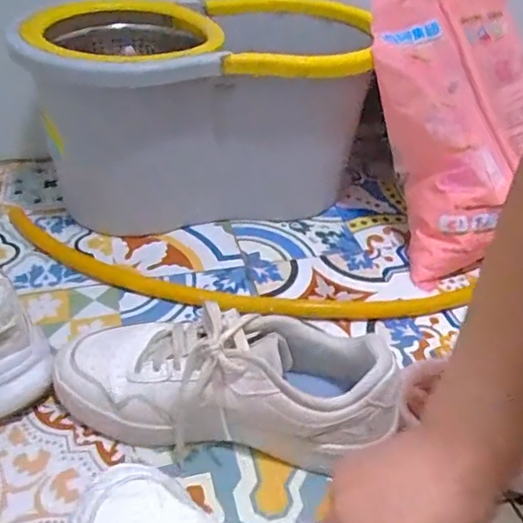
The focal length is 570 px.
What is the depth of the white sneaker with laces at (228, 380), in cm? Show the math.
Edge pixels: (54, 360), (400, 412)
True span ≈ 28.9 cm
Apparent span = √((400 - 54)² + (412 - 360)²) = 350 px
Distance from the camera = focal length × true span / apparent span = 570 × 28.9 / 350 = 47.1 cm
